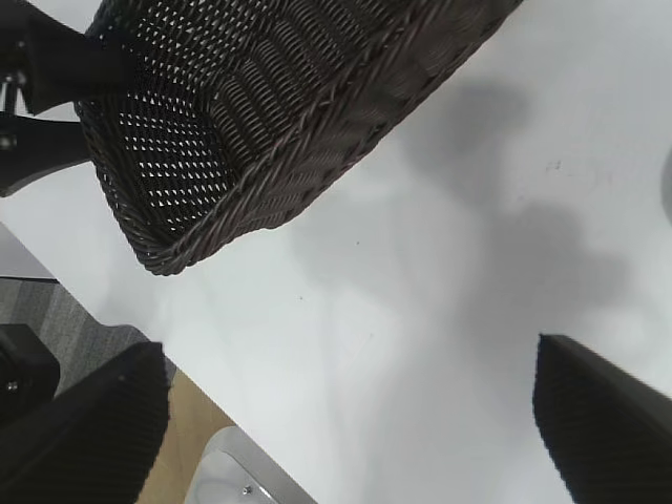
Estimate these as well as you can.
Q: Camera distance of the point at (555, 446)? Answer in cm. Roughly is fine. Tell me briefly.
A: Relative to the camera, the point at (555, 446) sits at a depth of 11 cm.
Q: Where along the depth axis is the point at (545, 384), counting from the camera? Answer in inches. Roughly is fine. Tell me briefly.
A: Looking through the camera, the point at (545, 384) is about 4 in away.
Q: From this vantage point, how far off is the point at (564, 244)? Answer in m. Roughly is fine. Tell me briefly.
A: Seen from the camera, the point at (564, 244) lies at a depth of 0.28 m.
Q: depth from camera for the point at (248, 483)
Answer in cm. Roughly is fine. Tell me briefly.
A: Along the camera's viewing axis, the point at (248, 483) is 35 cm out.
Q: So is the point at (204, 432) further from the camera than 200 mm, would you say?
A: yep
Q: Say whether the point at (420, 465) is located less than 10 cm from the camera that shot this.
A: nope
